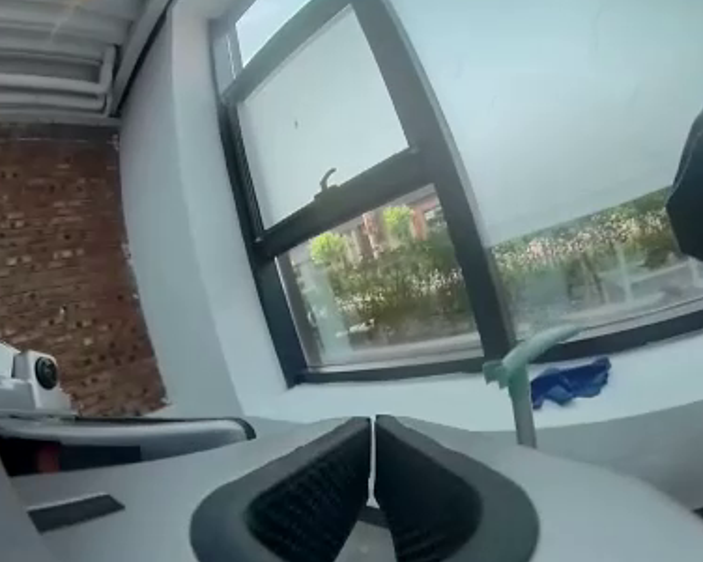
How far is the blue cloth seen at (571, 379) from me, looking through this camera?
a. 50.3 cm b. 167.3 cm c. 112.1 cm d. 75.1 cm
a

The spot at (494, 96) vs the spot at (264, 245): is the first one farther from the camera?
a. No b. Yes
a

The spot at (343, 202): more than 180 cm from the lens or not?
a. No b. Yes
a

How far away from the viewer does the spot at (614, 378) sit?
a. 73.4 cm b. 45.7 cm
b

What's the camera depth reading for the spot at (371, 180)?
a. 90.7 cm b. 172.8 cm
a

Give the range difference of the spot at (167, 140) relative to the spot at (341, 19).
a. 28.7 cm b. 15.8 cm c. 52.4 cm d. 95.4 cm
a

